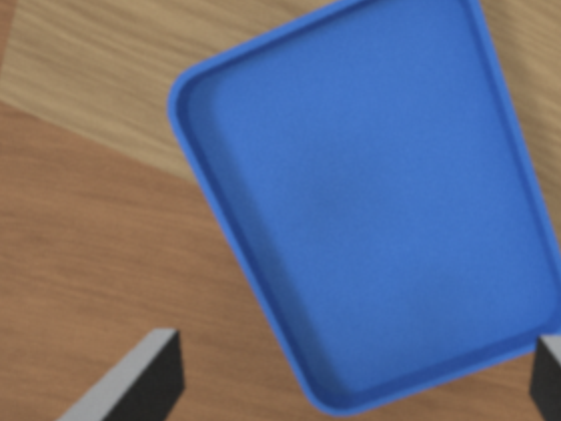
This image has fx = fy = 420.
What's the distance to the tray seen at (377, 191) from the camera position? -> 25.5 centimetres.
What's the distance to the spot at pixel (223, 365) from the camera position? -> 30.6 centimetres.
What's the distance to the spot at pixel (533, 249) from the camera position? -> 24.0 centimetres.
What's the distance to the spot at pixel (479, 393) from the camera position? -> 27.0 centimetres.
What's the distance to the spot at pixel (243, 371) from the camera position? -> 30.4 centimetres.
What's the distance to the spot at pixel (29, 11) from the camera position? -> 28.3 centimetres.
